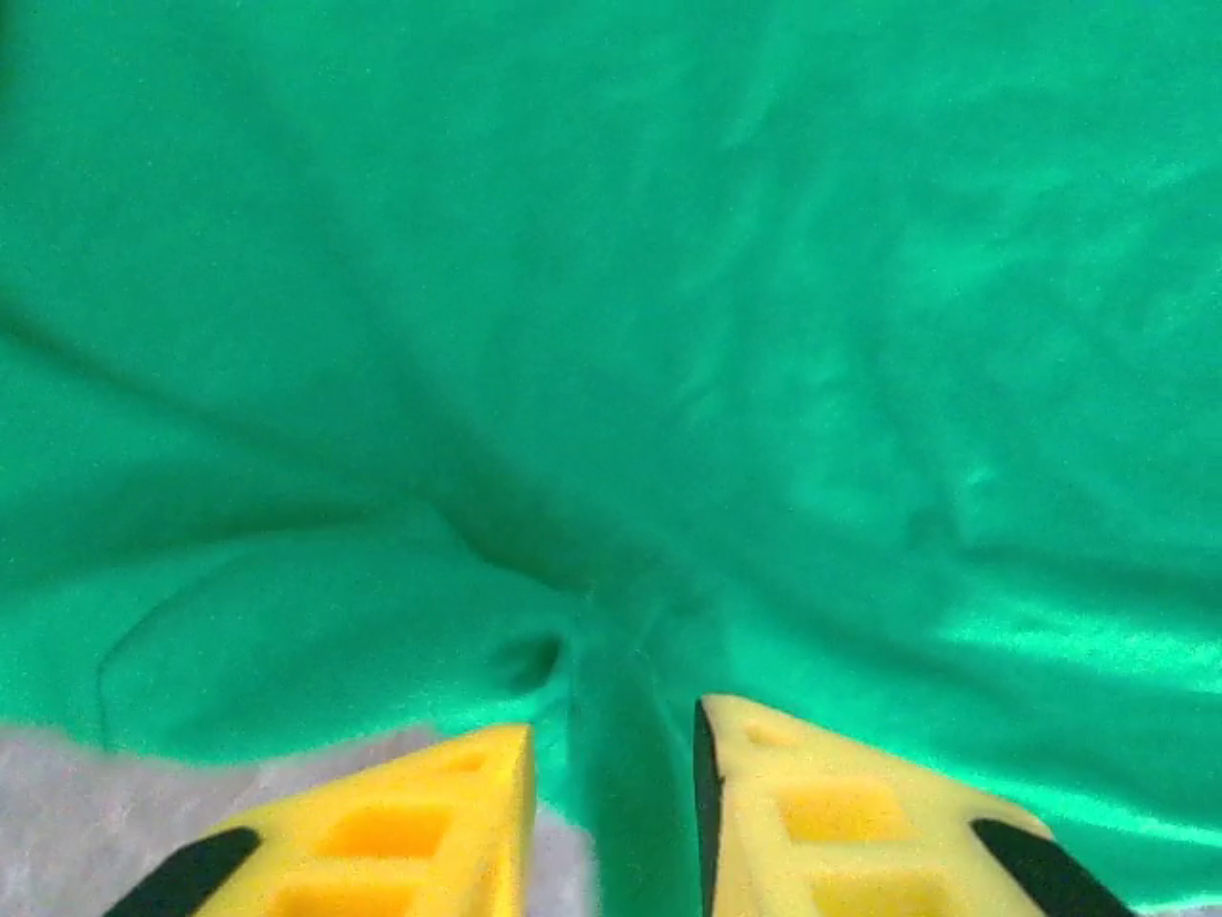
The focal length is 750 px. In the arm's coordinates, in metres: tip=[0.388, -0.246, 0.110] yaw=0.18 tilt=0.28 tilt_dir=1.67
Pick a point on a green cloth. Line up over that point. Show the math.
Green cloth: pixel (583, 363)
Spot straight below the gripper: (605, 544)
Offset right in the picture ≈ -0.004 m
Offset up in the picture ≈ 0.042 m
Picture right, in the arm's axes = (cos(yaw), sin(yaw)) = (cos(0.18), sin(0.18)) = (0.984, 0.179)
Picture up, in the arm's axes = (-sin(yaw), cos(yaw)) = (-0.179, 0.984)
Move = offset right × picture right + offset up × picture up = -0.004 × (0.984, 0.179) + 0.042 × (-0.179, 0.984) = (-0.011, 0.041) m
Target = tip + move = (0.388, -0.246) + (-0.011, 0.041) = (0.377, -0.205) m
Distance to move = √((-0.011)² + 0.041²) = 0.042 m
Lined up before moving (within 0.02 m)? 0.042 ≥ 0.02, so no
